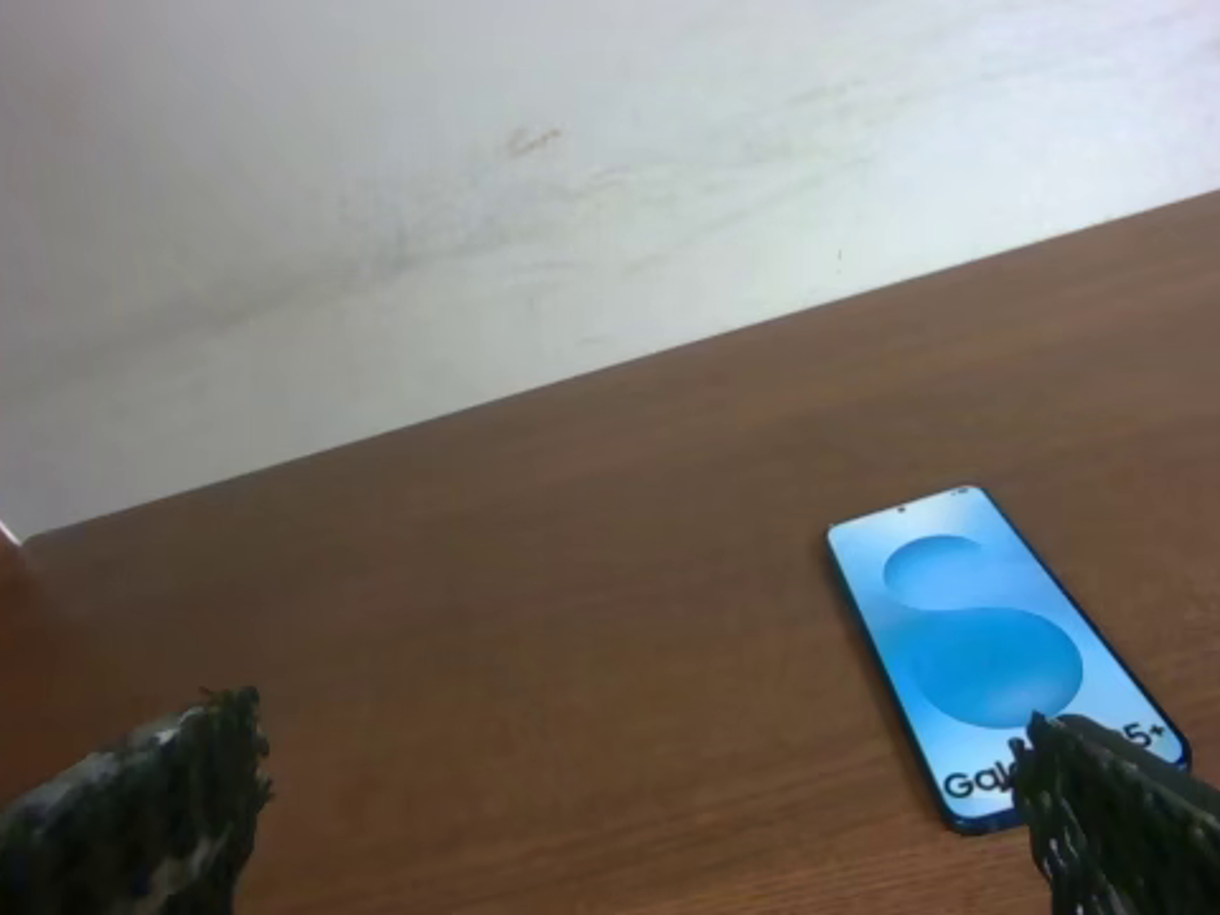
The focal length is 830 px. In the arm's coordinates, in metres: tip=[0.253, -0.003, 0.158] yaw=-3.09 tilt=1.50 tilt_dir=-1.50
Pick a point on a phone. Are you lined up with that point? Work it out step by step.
Phone: pixel (997, 657)
Spot straight below the gripper: below the image
Error right in the image ≈ 0.077 m
Error up in the image ≈ 0.152 m
Image right, in the arm's axes = (cos(yaw), sin(yaw)) = (cos(-3.09), sin(-3.09)) = (-0.999, -0.052)
Image up, in the arm's axes = (-sin(yaw), cos(yaw)) = (0.052, -0.999)
Move = error right × image right + error up × image up = 0.077 × (-0.999, -0.052) + 0.152 × (0.052, -0.999) = (-0.069, -0.156) m
Target = tip + move = (0.253, -0.003) + (-0.069, -0.156) = (0.184, -0.159) m
Length of the move = √((-0.069)² + (-0.156)²) = 0.171 m
Lined up (within 0.02 m)? 0.171 ≥ 0.02, so no
